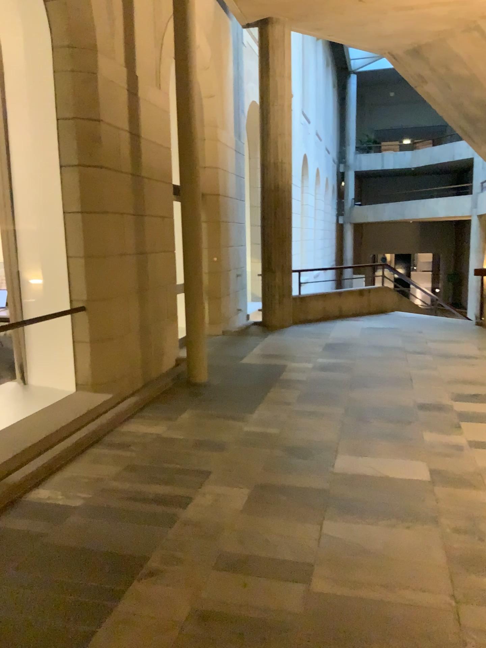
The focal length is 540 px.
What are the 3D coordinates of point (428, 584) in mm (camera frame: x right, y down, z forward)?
(803, 1157, 2336)

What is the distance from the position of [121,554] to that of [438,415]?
2.87 meters

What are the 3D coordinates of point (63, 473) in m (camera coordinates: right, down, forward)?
(-1.16, 1.01, 3.50)

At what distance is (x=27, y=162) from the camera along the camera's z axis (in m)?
4.62

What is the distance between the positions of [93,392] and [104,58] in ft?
9.64

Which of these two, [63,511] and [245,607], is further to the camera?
[63,511]

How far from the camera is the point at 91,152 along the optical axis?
4742 millimetres

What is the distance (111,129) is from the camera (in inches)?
188

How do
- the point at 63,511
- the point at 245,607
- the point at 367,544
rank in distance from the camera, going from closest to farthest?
1. the point at 245,607
2. the point at 367,544
3. the point at 63,511

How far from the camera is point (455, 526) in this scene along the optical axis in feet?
9.16

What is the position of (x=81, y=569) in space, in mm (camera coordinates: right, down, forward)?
(-738, 1158, 2479)

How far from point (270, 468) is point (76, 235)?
2701 mm

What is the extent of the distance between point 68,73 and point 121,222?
1.31 metres

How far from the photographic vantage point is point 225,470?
138 inches

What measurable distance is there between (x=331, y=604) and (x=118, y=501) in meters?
1.41

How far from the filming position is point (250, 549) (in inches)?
103

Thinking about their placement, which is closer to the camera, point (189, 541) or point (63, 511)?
point (189, 541)

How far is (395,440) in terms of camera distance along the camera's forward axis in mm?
3945

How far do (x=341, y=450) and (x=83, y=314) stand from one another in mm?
2613

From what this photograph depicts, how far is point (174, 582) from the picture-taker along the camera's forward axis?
237cm

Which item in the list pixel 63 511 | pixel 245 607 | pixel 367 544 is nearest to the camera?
pixel 245 607

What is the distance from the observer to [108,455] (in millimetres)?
3775
